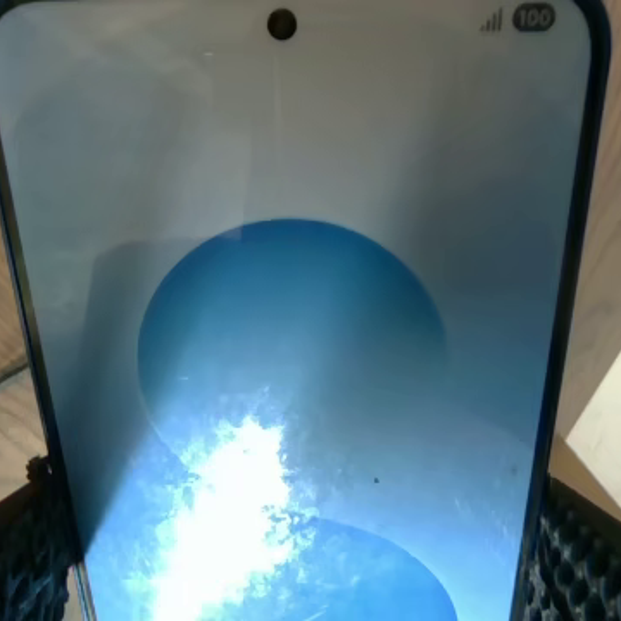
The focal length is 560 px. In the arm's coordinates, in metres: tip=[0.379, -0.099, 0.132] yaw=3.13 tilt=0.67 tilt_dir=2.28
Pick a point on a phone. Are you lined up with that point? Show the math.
Phone: pixel (292, 171)
Going straight down, the gripper lands at: (297, 509)
Gap right in the image ≈ 0.012 m
Gap up in the image ≈ 0.050 m
Image right, in the arm's axes = (cos(yaw), sin(yaw)) = (cos(3.13), sin(3.13)) = (-1.000, 0.012)
Image up, in the arm's axes = (-sin(yaw), cos(yaw)) = (-0.012, -1.000)
Move = gap right * image right + gap up * image up = 0.012 * (-1.000, 0.012) + 0.050 * (-0.012, -1.000) = (-0.013, -0.050) m
Target = tip + move = (0.379, -0.099) + (-0.013, -0.050) = (0.366, -0.149) m
Distance to move = sqrt((-0.013)^2 + (-0.050)^2) = 0.052 m
Lined up (within 0.02 m)? 0.052 >= 0.02, so no
